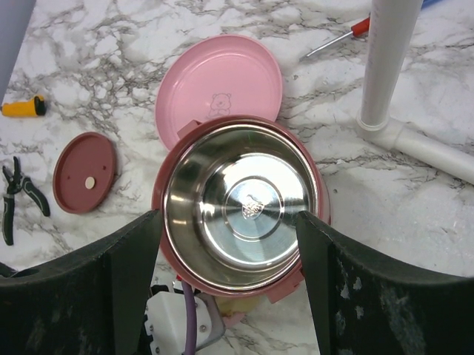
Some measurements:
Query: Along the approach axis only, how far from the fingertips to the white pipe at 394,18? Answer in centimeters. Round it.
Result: approximately 9 centimeters
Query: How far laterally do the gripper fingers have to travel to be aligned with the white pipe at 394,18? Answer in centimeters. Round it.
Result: 9 centimeters to the right
